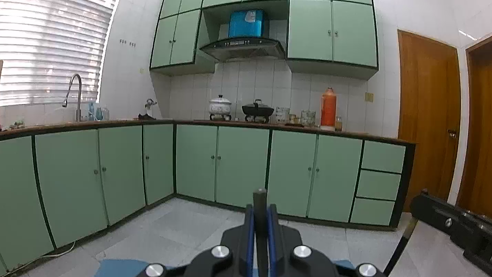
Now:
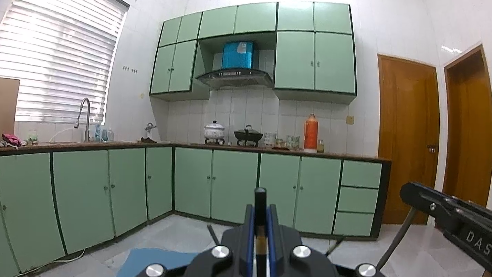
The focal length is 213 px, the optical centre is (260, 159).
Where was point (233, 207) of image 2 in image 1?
[241, 191]
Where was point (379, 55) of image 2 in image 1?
[400, 31]
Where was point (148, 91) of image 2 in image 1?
[148, 65]
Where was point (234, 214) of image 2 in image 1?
[242, 198]
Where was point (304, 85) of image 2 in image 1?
[321, 55]
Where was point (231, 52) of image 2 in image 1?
[239, 21]
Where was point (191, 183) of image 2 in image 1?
[194, 163]
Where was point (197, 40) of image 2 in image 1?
[201, 9]
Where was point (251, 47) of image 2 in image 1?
[260, 16]
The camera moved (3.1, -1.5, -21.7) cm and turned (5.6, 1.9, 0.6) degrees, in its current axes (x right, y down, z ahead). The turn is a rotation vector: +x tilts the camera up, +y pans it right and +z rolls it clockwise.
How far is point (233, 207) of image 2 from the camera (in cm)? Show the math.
Match in image 1: (241, 191)
Lens distortion: small
With the camera's turn undone = (241, 191) rotated by (-5.6, -1.9, -0.6) degrees = (234, 213)
Parallax in y = 213 - 207 = 6 px, too small to triangulate
Estimated depth ≈ 200.8 cm
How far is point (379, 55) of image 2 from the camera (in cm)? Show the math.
Match in image 1: (400, 31)
Lens distortion: too large to triangulate
Estimated depth ≈ 205.3 cm
